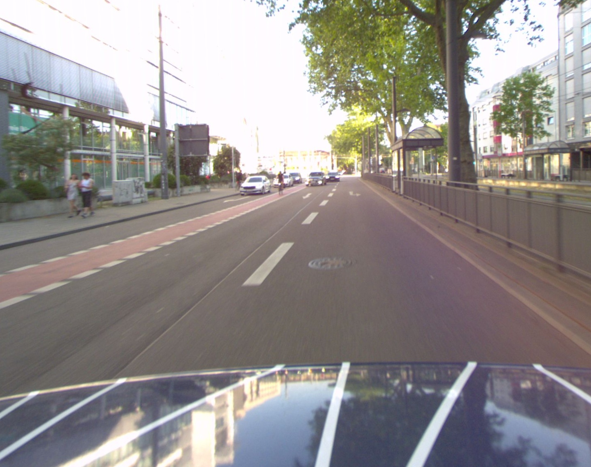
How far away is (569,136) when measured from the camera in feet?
137

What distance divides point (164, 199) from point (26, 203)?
9.00 meters

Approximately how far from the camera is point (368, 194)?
22.9 m

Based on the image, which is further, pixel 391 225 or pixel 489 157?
pixel 489 157

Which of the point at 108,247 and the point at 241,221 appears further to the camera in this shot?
the point at 241,221

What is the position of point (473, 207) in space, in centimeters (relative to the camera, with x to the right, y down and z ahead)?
(350, -48, 689)

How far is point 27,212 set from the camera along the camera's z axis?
15215 millimetres

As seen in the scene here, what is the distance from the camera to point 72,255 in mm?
9871

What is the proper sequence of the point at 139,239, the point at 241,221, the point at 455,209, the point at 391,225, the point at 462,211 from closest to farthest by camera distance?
1. the point at 462,211
2. the point at 455,209
3. the point at 391,225
4. the point at 139,239
5. the point at 241,221

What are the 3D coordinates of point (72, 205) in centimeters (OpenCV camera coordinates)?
(-850, -123, 1585)

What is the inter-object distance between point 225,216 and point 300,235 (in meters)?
6.66

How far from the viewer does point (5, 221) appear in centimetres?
1441

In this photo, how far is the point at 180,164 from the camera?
95.1ft

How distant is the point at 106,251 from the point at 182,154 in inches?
686

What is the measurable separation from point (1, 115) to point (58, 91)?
4.44 metres

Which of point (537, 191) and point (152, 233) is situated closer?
point (152, 233)

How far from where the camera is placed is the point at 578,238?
11.9ft

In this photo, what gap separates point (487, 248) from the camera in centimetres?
624

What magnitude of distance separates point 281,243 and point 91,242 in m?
5.85

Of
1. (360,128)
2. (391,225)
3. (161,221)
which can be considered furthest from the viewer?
(360,128)

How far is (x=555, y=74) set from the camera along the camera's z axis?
42462 millimetres

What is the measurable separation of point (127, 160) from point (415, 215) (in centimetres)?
3412

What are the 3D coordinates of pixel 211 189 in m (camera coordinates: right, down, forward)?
(-6.93, -3.95, 33.02)
